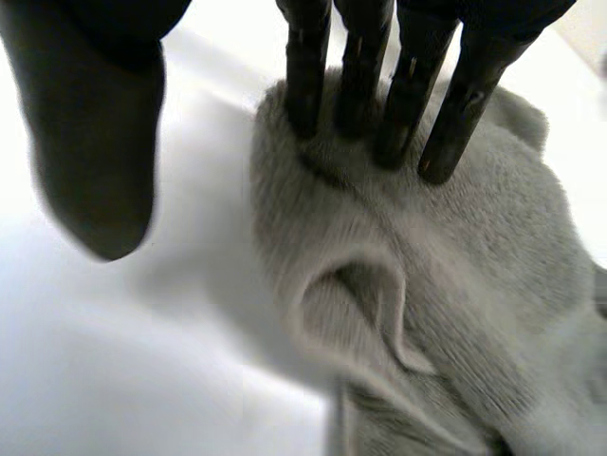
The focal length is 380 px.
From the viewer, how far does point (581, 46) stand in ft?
2.317

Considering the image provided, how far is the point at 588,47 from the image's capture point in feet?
2.324

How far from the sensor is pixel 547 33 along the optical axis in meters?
0.665

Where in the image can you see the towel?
(455,284)

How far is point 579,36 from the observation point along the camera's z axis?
694mm

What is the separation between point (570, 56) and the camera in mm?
693

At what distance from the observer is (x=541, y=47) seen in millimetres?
619
